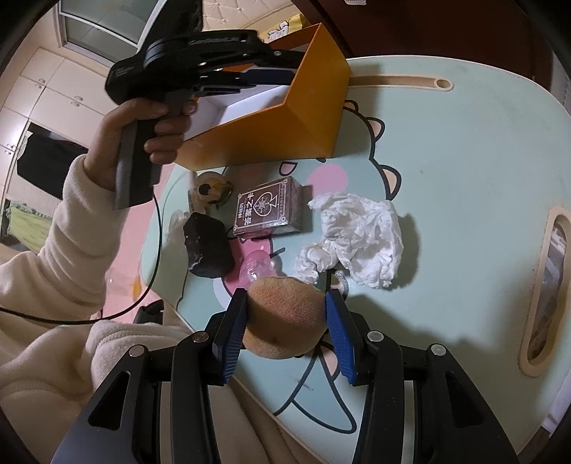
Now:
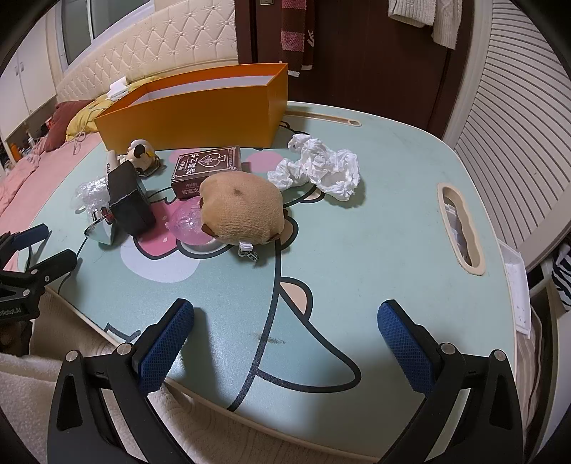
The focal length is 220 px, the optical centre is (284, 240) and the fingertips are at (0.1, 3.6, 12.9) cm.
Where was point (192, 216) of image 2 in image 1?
[256, 268]
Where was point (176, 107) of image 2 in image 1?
[227, 134]
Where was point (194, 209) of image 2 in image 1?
[258, 261]
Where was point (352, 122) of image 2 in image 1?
[439, 84]
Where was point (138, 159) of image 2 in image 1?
[207, 196]
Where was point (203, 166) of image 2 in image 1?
[257, 214]
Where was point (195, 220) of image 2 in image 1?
[258, 271]
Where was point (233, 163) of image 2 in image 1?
[283, 210]
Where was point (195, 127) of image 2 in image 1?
[247, 148]
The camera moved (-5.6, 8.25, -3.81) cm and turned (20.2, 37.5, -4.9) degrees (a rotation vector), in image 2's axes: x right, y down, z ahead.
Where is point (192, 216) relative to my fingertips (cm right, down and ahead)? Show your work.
In image 1: (256, 268)
Lens distortion: small
With the camera's turn undone = (256, 268) rotated by (-20.2, -37.5, 4.9) degrees = (33, 379)
Parallax in y = 379 - 216 = 163 px
Pixels from centre = 379 - 240 = 139 px
Depth = (focal length × move down - pixels from centre × move ahead) / parallax = (220 × 8.25 - 139 × (-3.81)) / 163 = (1815 - (-529.59)) / 163 = 2344.59 / 163 = 14.4 cm
Right of the camera ≈ -6.4 cm
Down from the camera ≈ -1.6 cm
Offset = (right, down, depth) - fingertips = (-6.4, -1.6, 14.4) - (0.1, 3.6, 12.9) = (-6.5, -5.2, 1.5) cm
Between the fingers? no
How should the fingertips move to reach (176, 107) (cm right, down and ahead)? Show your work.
In image 1: (227, 134)
Lens distortion: too large to triangulate
Depth by eye ≈ 16.3 cm
Right of the camera ≈ -10.3 cm
Down from the camera ≈ -12.6 cm
Offset = (right, down, depth) - fingertips = (-10.3, -12.6, 16.3) - (0.1, 3.6, 12.9) = (-10.4, -16.2, 3.4) cm
Between the fingers? no
